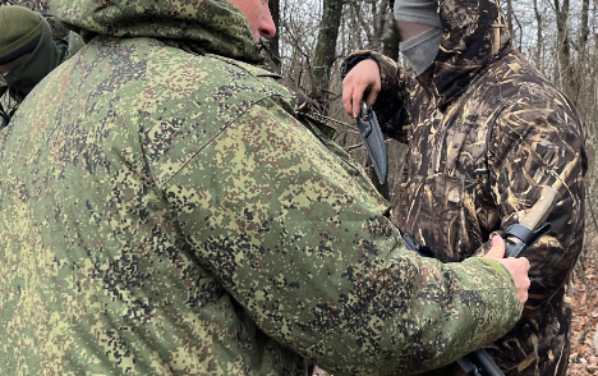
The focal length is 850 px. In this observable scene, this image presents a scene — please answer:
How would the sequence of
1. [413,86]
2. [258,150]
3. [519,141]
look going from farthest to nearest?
1. [413,86]
2. [519,141]
3. [258,150]

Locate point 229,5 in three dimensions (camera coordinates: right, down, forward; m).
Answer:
(-0.15, -0.40, 1.88)

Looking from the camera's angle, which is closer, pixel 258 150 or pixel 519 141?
pixel 258 150

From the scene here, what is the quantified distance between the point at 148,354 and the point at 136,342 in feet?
0.12

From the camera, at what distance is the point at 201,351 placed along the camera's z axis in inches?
67.0

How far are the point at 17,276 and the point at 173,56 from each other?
1.91 feet

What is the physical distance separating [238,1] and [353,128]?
17.7 feet

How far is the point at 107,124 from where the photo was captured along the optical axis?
5.63 feet

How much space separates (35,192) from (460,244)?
1.68m

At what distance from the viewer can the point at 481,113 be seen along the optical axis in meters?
3.05

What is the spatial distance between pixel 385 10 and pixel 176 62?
6792 mm

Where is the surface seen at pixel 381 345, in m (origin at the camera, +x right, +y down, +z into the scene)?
(0.17, 0.32, 1.74)

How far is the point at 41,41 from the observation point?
4.59m

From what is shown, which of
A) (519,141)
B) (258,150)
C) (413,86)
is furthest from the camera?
(413,86)

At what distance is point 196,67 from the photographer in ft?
5.73

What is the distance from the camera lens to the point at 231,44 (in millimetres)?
1909

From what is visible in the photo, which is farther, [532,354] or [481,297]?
[532,354]

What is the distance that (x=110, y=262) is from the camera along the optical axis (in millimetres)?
1690

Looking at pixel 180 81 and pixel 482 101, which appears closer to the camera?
pixel 180 81

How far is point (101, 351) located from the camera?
1690mm

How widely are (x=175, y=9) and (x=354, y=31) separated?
1227cm

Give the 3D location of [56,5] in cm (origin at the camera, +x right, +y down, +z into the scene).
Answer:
(-54, -41, 194)

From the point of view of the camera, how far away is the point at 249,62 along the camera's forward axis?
2.06 metres
